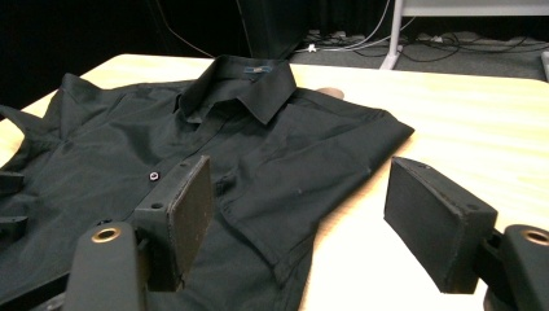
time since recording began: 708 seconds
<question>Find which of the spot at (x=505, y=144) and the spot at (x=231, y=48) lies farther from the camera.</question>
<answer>the spot at (x=231, y=48)</answer>
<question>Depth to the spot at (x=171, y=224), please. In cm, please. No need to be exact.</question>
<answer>7cm</answer>
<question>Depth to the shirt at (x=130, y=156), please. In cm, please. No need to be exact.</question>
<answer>35cm</answer>
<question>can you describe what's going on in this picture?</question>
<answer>a black button-up shirt with a collar is spread out on a light wooden table, with two dark gripper fingers reaching in from the bottom of the view. behind the table there are some loose cables on a dark floor and part of a white frame.</answer>
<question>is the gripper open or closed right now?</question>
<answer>the gripper is open, with a wide gap between its two fingers.</answer>
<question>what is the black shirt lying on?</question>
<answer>a light wooden table</answer>
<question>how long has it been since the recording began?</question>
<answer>it's been 708 seconds since the recording began.</answer>
